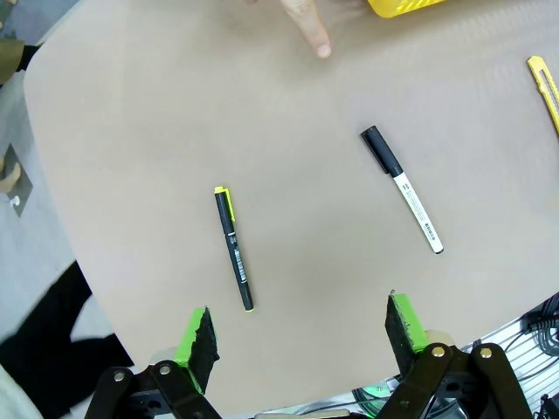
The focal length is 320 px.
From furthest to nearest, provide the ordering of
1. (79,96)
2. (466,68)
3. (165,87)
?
1. (79,96)
2. (165,87)
3. (466,68)

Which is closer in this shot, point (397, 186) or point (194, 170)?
point (397, 186)

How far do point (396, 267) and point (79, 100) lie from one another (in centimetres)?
41.7

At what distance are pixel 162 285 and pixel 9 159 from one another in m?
1.911

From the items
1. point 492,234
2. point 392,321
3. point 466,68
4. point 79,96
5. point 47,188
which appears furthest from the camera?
point 47,188

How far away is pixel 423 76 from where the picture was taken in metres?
0.261

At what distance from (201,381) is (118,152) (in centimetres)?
29.9

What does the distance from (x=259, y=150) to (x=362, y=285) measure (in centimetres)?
16.7

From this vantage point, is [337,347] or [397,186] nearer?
[397,186]

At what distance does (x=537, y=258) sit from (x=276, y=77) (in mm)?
344

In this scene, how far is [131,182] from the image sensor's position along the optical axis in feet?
1.081

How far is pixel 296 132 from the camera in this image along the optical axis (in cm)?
29.1

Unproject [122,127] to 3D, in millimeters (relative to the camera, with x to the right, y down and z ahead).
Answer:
(-177, -96, 321)

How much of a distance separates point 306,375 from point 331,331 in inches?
2.71

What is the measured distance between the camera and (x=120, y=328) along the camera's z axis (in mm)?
369

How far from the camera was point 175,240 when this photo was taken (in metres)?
0.331

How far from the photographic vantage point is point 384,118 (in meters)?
0.274

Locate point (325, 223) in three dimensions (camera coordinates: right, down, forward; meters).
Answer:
(0.045, 0.011, 0.300)

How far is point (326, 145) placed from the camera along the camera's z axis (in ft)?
0.945

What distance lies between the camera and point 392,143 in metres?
0.277

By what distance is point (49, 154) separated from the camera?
350 millimetres

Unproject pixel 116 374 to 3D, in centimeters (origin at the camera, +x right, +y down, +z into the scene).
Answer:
(-5.6, 5.7, 9.0)
